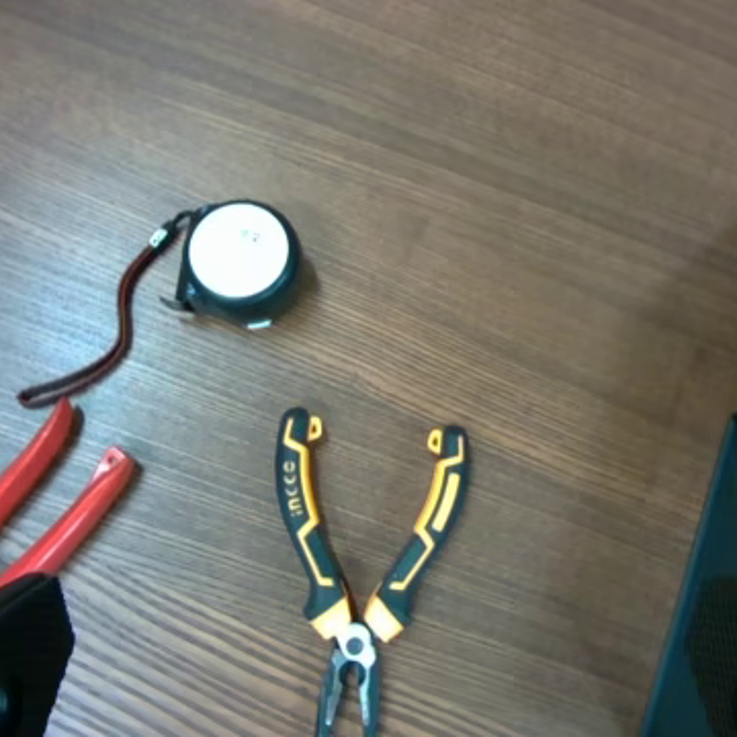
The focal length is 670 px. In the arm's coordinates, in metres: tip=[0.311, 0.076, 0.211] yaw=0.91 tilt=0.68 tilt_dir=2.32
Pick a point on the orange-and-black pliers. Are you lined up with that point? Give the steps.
Orange-and-black pliers: pixel (330, 611)
Where the gripper would land if it went straight down: (319, 546)
Error right in the picture: about 0.006 m
Error up in the picture: about -0.028 m
Picture right, in the arm's axes = (cos(yaw), sin(yaw)) = (cos(0.91), sin(0.91)) = (0.614, 0.790)
Picture up, in the arm's axes = (-sin(yaw), cos(yaw)) = (-0.790, 0.614)
Move = error right * picture right + error up * picture up = 0.006 * (0.614, 0.790) + (-0.028) * (-0.790, 0.614) = (0.026, -0.012) m
New position = tip + move = (0.311, 0.076) + (0.026, -0.012) = (0.337, 0.064) m
Distance to move = sqrt(0.026^2 + (-0.012)^2) = 0.029 m
Lined up (within 0.02 m)? 0.029 >= 0.02, so no
